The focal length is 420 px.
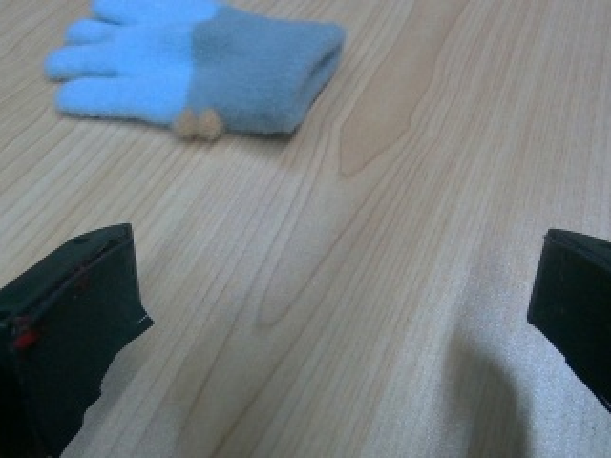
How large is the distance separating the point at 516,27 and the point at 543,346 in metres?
0.15

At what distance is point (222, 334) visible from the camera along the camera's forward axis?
11.3cm

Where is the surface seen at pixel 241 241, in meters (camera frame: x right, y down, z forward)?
(-0.020, 0.004, 0.130)

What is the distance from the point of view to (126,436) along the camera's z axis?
10.0 cm

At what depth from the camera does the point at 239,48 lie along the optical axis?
0.16 meters

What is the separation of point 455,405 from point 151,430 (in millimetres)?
75

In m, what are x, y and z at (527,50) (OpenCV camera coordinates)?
(0.095, -0.076, 0.177)

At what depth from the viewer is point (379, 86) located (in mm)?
168

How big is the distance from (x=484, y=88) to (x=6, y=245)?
182 mm

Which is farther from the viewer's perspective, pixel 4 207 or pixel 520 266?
pixel 4 207

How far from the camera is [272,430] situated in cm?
10.0

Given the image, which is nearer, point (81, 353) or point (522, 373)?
point (81, 353)

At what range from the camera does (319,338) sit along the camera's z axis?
0.11 metres

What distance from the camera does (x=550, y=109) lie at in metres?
0.16

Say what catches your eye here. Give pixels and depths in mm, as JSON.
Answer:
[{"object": "grey-cuffed glove", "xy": [207, 62], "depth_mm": 161}]

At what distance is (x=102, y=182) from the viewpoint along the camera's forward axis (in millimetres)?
146

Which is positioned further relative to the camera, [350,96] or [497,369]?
[350,96]

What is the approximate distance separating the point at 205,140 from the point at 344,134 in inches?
2.06
